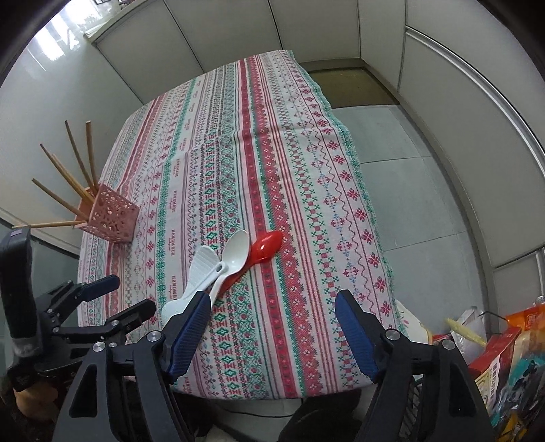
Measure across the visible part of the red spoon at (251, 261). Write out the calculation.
Physical span ≈ 10.2 cm
Opposite edges: (224, 291), (280, 231)
Span in the image = √((280 - 224)² + (291 - 231)²) = 82 px
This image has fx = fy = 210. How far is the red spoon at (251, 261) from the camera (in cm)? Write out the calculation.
Distance = focal length × physical span / span in the image = 210 × 10.2 / 82 = 26.1 cm
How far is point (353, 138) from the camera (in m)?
0.662
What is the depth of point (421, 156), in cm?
58.1
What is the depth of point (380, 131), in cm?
65.0
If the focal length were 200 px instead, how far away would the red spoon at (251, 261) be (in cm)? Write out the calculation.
Distance = focal length × physical span / span in the image = 200 × 10.2 / 82 = 24.9 cm
